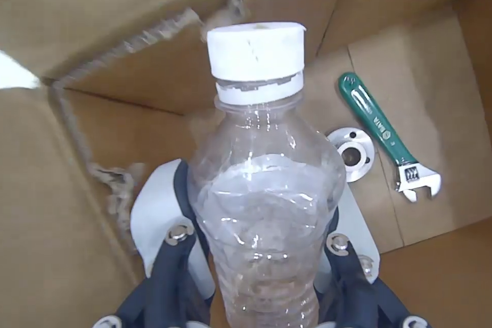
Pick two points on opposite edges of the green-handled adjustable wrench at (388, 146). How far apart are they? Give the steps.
True size: about 13.7 cm
Opposite edges: (337, 85), (421, 186)
Size in pixels = sqrt((421 - 337)^2 + (186 - 85)^2) = 131 px
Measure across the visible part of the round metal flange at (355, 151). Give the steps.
True size: about 5.3 cm
Opposite edges: (344, 127), (365, 173)
Size in pixels = sqrt((365 - 344)^2 + (173 - 127)^2) = 51 px
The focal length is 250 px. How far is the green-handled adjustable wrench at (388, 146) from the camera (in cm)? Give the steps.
Distance = focal length * true size / size in pixels = 250 * 13.7 / 131 = 26.1 cm
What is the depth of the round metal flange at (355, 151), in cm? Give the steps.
Distance = focal length * true size / size in pixels = 250 * 5.3 / 51 = 26.0 cm
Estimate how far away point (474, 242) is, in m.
0.233
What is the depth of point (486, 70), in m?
0.220
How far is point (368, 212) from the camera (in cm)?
27.0
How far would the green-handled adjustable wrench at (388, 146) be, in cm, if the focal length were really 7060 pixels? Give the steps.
Distance = focal length * true size / size in pixels = 7060 * 13.7 / 131 = 738.3 cm
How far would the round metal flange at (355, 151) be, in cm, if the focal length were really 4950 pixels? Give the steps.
Distance = focal length * true size / size in pixels = 4950 * 5.3 / 51 = 514.4 cm
